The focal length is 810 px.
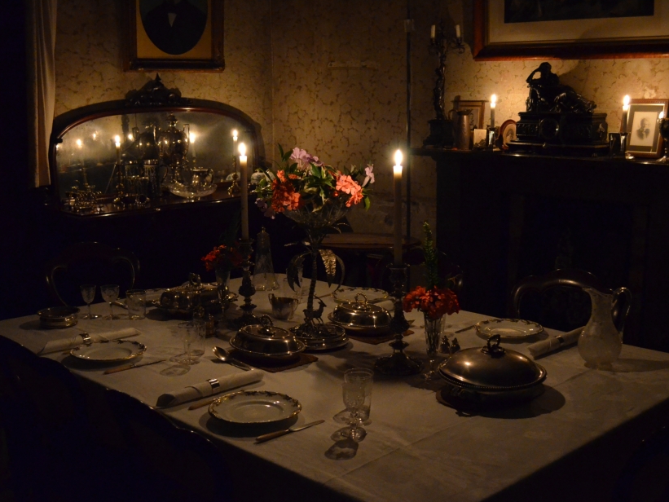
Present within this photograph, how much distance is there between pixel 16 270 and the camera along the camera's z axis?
4055mm

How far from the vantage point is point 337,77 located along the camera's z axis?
5139 millimetres

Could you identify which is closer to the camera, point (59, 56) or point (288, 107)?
point (59, 56)

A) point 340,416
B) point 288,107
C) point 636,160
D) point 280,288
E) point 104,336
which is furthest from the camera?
point 288,107

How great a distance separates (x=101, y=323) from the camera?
256 centimetres

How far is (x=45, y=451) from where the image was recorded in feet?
6.78

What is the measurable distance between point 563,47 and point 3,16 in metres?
2.77

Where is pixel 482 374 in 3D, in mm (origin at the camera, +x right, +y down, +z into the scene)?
(341, 284, 1860)

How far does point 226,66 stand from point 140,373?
3443mm

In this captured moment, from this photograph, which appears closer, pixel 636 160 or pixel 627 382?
pixel 627 382

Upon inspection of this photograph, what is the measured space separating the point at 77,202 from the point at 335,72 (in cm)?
182

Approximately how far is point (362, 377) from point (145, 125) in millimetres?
3413

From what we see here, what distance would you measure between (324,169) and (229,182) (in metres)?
2.84

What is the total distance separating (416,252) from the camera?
304 centimetres

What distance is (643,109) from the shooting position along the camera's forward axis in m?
3.67

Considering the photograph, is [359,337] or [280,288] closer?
[359,337]

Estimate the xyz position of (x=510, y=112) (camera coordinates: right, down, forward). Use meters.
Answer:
(0.93, -0.73, 4.28)

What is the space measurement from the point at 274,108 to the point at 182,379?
12.1ft

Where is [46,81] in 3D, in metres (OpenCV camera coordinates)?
(-1.47, -0.87, 4.21)

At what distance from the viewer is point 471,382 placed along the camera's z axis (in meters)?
1.85

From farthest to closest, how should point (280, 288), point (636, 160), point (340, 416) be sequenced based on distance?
point (636, 160)
point (280, 288)
point (340, 416)

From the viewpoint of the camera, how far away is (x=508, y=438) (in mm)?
1683

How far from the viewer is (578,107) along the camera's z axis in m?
3.84
